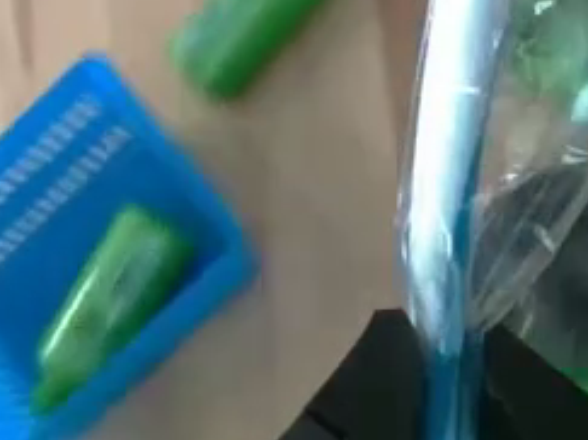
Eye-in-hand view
**Question:** Guess how far the spot at pixel (339, 85) is from the lens. Use metres.
**Answer:** 0.357

**Question:** depth from camera for the spot at pixel (10, 194)
Use metres.
**Answer:** 0.355

**Question:** Need the closer of the spot at pixel (257, 172) and the spot at pixel (572, 189) to the camera.
**Answer:** spot at pixel (572, 189)

